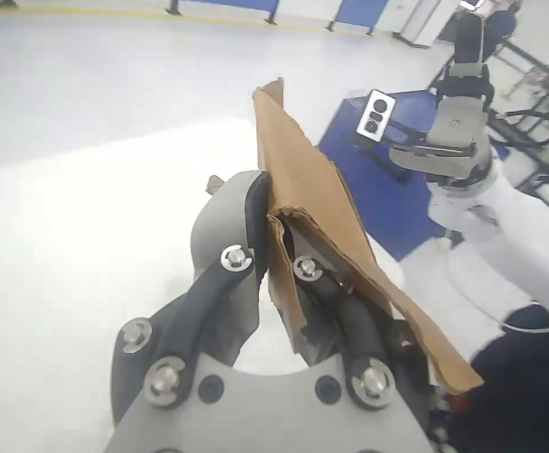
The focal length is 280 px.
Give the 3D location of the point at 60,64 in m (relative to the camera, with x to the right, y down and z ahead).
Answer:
(-1.448, -1.079, 1.670)

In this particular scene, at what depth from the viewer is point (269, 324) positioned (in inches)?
17.49

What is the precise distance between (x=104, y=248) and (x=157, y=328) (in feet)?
1.360

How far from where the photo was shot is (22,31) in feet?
5.675

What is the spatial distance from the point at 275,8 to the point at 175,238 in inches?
156.39

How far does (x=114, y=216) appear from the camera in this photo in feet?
1.500

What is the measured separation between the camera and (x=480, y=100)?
238 mm

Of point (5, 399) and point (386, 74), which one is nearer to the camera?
point (5, 399)

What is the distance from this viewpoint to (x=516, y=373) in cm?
58.9

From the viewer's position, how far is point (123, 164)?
20.54 inches

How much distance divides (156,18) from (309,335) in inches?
133.50

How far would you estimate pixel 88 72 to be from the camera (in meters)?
1.720

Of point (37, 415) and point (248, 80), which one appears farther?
point (248, 80)

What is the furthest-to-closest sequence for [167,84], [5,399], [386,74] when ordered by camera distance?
1. [386,74]
2. [167,84]
3. [5,399]

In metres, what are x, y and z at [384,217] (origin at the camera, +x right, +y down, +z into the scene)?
(0.293, -0.025, 0.734)

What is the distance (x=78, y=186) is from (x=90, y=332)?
0.829 ft

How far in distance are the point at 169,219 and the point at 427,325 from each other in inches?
18.67

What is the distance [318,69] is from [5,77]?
2.828 m

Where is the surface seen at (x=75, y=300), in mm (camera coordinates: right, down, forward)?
(-268, 101, 370)

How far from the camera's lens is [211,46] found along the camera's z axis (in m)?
2.510

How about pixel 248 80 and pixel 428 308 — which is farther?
pixel 248 80

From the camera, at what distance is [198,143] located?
62.8 cm

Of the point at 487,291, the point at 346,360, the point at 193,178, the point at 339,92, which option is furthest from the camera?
the point at 339,92
